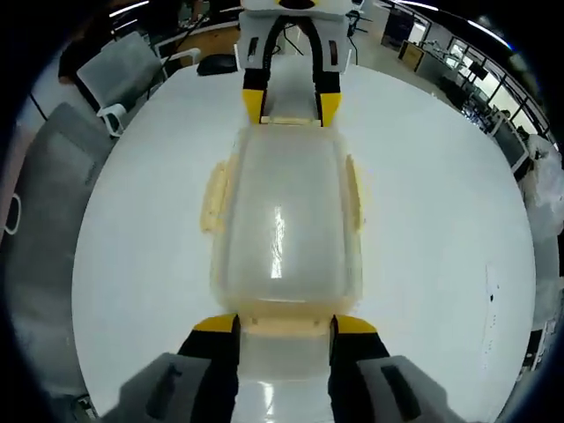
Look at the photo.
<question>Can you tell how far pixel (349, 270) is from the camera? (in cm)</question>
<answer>12.8 centimeters</answer>
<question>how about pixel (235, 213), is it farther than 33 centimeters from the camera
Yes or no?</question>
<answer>No</answer>
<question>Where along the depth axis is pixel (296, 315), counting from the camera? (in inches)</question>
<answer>4.3 inches</answer>
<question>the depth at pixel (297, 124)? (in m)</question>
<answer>0.176 meters</answer>
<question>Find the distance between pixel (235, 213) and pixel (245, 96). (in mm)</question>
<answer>116 millimeters</answer>
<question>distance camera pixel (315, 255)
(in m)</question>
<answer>0.126 meters</answer>
